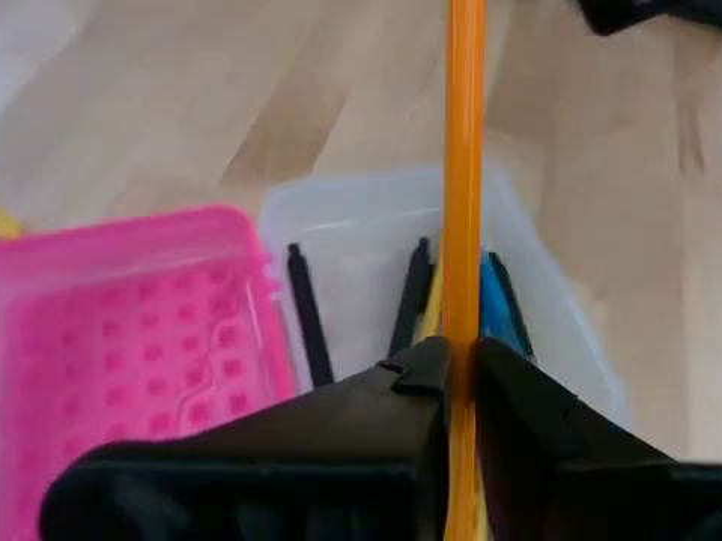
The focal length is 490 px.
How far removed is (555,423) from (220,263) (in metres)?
0.213

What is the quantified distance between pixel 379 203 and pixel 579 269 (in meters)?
0.124

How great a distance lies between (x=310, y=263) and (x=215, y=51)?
187mm

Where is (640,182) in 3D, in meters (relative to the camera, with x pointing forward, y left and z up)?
(0.316, -0.189, 0.060)

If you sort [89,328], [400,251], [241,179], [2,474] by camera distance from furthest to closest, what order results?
[241,179] > [400,251] > [89,328] > [2,474]

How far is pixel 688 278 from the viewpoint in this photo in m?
0.280

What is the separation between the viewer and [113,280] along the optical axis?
0.247 m

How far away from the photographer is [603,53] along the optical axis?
1.263ft

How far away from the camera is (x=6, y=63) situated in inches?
12.77

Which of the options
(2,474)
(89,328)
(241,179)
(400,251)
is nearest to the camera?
(2,474)

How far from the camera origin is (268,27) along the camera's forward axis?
1.195 feet

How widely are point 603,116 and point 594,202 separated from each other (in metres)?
0.086

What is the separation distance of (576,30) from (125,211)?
374mm

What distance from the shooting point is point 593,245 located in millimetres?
287

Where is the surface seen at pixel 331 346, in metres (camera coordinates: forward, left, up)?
(0.239, 0.014, -0.037)

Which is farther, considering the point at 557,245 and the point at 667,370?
the point at 557,245

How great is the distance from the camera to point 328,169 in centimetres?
30.2

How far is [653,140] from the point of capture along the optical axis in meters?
0.337

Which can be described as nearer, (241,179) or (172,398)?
(172,398)

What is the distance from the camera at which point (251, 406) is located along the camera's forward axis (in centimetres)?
22.4

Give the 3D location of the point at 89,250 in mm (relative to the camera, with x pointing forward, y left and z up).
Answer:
(236, 126, 9)

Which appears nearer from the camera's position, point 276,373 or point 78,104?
point 276,373

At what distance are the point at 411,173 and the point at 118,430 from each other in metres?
0.185
